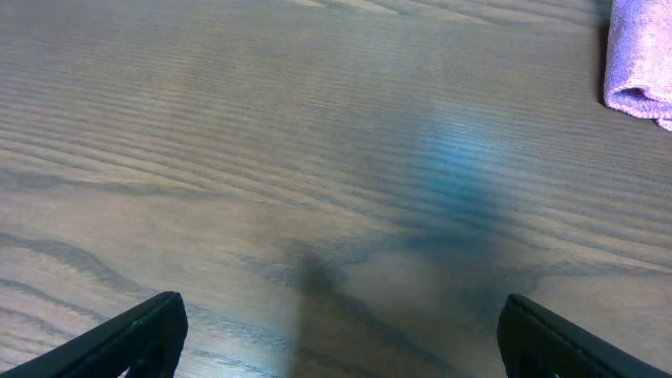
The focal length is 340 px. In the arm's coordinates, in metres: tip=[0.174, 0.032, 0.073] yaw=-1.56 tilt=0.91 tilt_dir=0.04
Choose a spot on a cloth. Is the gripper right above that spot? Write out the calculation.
Cloth: pixel (641, 63)
Going straight down, the gripper lands at: (343, 330)
Error right in the picture ≈ 0.190 m
Error up in the picture ≈ 0.157 m
Picture right, in the arm's axes = (cos(yaw), sin(yaw)) = (cos(-1.56), sin(-1.56)) = (0.011, -1.000)
Picture up, in the arm's axes = (-sin(yaw), cos(yaw)) = (1.000, 0.011)
Move = error right * picture right + error up * picture up = 0.190 * (0.011, -1.000) + 0.157 * (1.000, 0.011) = (0.159, -0.188) m
Goal = tip + move = (0.174, 0.032) + (0.159, -0.188) = (0.333, -0.156) m
Length of the move = sqrt(0.159^2 + (-0.188)^2) = 0.246 m
Lined up (within 0.02 m)? 0.246 >= 0.02, so no
